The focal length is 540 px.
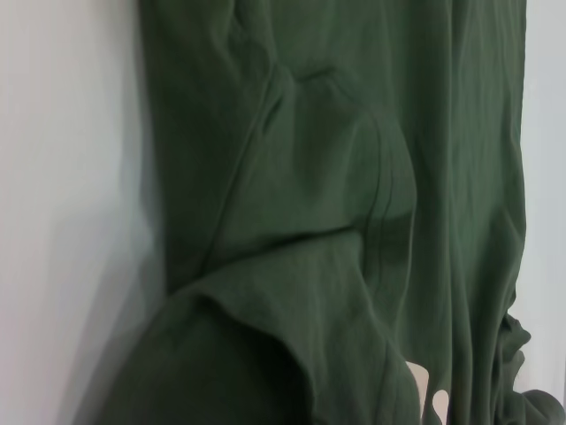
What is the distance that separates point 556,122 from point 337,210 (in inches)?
22.97

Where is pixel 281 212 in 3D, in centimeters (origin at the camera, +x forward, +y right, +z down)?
(16.0, 0.1, -0.1)

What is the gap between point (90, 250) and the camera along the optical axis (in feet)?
0.422

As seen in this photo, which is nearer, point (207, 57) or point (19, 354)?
point (19, 354)

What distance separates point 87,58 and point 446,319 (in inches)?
8.81

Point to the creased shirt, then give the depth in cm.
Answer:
(336, 230), 19.8 cm

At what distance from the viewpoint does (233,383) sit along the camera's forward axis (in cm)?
14.4

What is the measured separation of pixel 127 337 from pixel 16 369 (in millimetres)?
29

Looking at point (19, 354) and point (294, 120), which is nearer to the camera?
point (19, 354)

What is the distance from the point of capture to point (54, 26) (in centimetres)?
12.2

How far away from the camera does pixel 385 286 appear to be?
0.219 meters

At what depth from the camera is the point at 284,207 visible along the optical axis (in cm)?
16.1

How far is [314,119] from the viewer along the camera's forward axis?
0.611 feet

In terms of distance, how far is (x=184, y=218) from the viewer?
14.2 cm

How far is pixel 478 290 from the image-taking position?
36.7 centimetres

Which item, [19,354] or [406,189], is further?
[406,189]

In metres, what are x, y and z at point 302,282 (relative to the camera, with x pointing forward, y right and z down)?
(0.161, 0.007, 0.020)

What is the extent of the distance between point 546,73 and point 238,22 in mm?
572
